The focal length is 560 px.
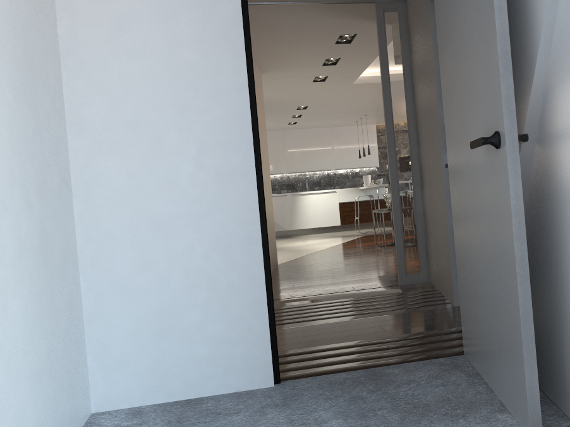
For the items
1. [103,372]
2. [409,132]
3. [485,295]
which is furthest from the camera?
[409,132]

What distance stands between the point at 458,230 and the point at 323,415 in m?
1.03

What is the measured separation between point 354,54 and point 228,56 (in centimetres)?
437

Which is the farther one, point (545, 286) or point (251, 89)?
point (251, 89)

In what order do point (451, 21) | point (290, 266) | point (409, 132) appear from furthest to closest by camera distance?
point (290, 266) → point (409, 132) → point (451, 21)

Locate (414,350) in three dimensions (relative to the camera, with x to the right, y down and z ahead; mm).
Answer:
(664, 705, 2825)

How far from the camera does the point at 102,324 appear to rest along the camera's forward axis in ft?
8.08

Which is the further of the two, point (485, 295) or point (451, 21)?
point (451, 21)

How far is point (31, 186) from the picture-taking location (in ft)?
6.53

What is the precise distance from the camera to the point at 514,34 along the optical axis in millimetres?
1870

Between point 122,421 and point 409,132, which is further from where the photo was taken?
point 409,132

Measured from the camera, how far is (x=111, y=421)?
92.1 inches

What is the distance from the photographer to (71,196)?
2.43 metres

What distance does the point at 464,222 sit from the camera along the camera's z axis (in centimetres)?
238

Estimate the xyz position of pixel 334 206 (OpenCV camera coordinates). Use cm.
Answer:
(116, -17, 1292)

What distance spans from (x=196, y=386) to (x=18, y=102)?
1346 mm

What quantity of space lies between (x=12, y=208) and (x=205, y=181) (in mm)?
837

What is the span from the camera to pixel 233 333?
8.23ft

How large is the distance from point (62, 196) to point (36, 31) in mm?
624

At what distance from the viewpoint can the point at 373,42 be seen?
238 inches

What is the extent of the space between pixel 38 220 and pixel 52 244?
0.15 m

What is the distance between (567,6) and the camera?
5.06 feet

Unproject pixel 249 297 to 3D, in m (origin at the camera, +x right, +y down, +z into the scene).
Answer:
(-0.15, 0.37, 2.51)
